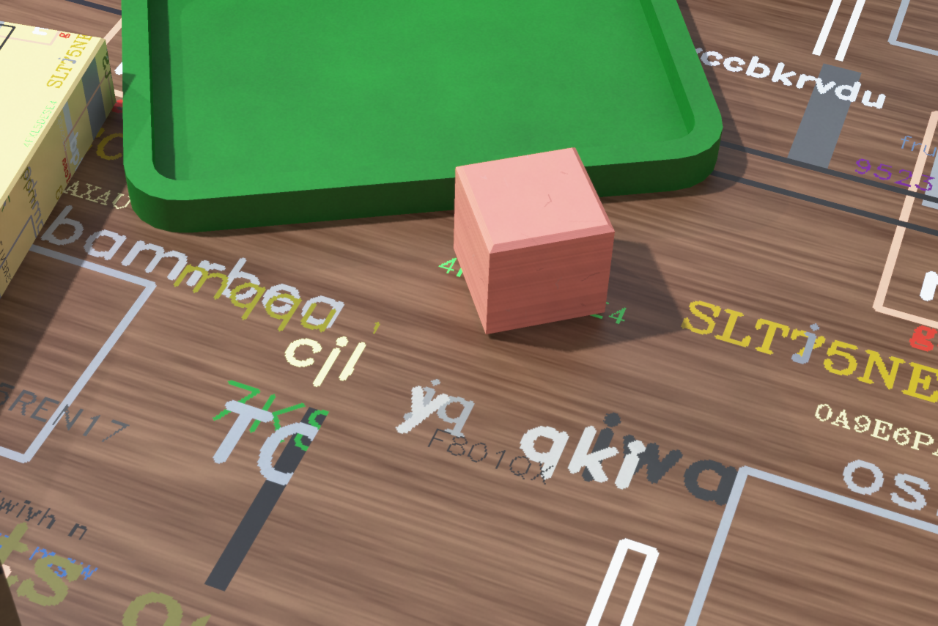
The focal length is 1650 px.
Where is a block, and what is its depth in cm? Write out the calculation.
Pixel: (532, 240)
Edges: (518, 156), (549, 321)
Apparent size = sqrt((549 - 518)^2 + (321 - 156)^2) = 168 px
Physical size: about 3.9 cm
Depth = focal length * physical size / apparent size = 1650 * 3.9 / 168 = 38.3 cm
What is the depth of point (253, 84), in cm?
44.3
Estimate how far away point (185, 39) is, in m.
0.455
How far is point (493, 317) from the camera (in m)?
0.382
